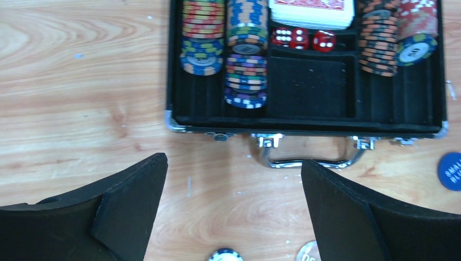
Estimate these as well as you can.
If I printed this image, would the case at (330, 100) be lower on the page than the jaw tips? no
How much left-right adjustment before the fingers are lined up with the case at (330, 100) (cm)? 10.7cm to the right
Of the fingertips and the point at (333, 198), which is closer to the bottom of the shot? the point at (333, 198)
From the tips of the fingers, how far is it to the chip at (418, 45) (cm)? approx. 24.9cm
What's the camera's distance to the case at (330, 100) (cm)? approx. 26.5cm
